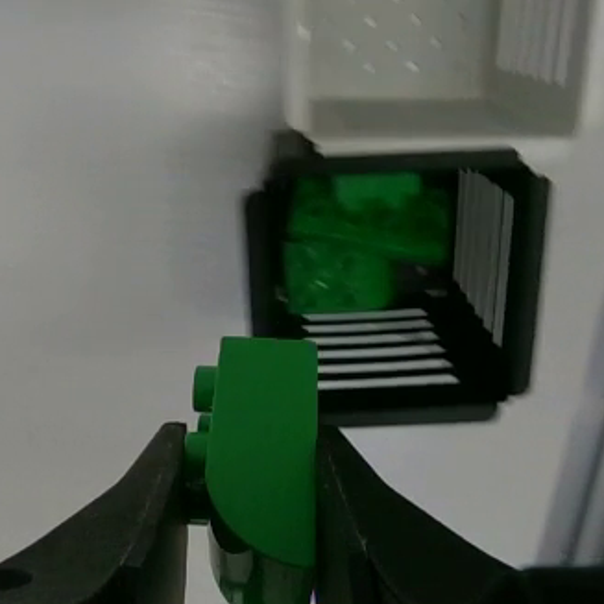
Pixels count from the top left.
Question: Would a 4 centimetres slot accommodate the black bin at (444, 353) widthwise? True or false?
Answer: False

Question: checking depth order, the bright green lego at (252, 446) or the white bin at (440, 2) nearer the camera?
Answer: The bright green lego

